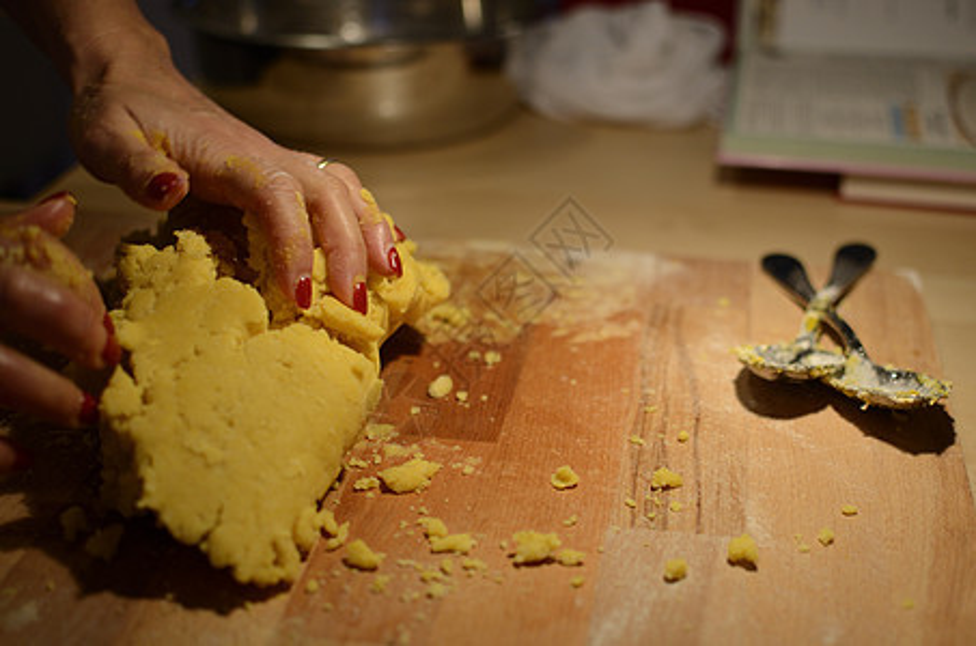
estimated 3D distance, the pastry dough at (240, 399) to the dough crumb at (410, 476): 9.5 centimeters
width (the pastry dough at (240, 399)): 15.6 centimeters
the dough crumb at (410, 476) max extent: 3.0 centimeters
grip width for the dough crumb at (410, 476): 1.4 centimeters
